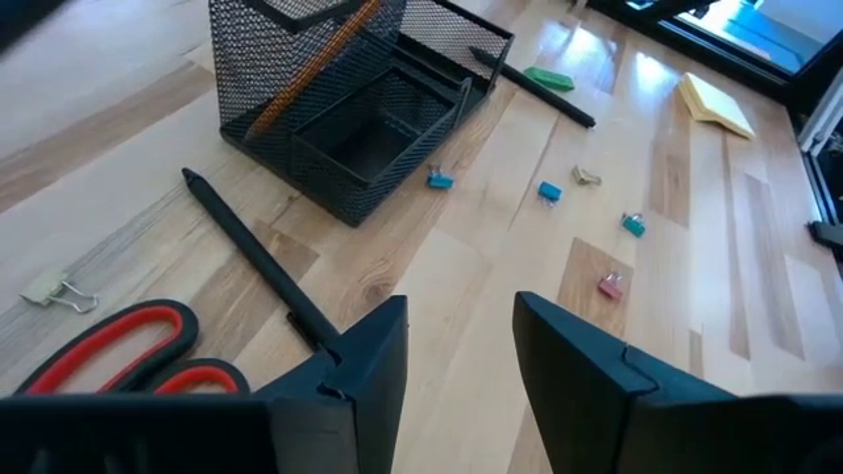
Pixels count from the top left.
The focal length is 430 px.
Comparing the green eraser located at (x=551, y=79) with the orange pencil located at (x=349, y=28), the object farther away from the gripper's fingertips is the green eraser.
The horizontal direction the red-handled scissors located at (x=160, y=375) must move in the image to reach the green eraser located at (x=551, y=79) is right.
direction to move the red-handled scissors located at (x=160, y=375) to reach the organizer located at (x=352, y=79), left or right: right
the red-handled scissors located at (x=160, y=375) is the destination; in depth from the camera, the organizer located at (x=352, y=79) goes closer
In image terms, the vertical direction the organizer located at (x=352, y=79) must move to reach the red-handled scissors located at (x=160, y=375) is down.
